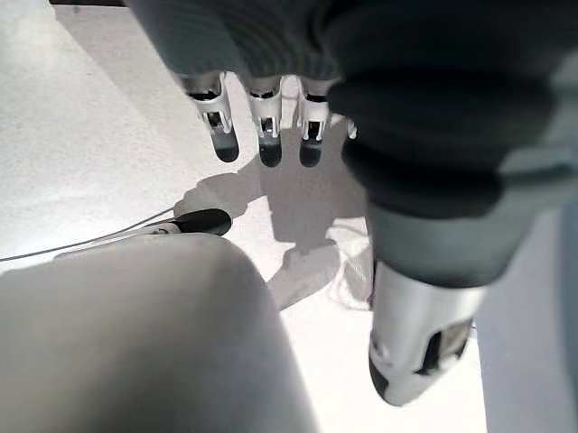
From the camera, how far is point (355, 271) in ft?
2.510

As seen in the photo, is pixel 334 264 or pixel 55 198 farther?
pixel 334 264

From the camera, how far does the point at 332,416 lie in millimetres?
762

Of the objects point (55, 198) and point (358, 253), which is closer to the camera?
point (55, 198)

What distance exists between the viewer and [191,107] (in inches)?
24.50

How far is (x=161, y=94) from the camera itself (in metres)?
0.601

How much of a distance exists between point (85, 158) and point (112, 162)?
46mm

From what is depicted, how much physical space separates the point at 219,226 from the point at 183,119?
0.248m

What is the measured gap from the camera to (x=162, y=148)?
0.606m

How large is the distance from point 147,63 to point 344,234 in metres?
0.596

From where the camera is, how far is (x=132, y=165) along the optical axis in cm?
58.7

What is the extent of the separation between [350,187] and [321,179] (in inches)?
3.55

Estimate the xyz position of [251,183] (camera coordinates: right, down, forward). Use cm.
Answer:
(-8.0, -13.5, 67.2)

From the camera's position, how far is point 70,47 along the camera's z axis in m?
0.547

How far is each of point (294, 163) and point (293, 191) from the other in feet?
0.231

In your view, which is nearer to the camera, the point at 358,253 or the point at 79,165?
the point at 79,165

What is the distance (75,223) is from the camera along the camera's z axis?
1.816ft

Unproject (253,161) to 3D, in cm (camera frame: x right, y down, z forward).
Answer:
(-7.5, -18.6, 67.1)

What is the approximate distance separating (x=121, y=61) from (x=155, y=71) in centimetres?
6.4

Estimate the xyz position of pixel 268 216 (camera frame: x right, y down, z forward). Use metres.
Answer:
(-0.039, -0.055, 0.688)

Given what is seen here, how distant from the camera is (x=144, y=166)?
1.951 ft
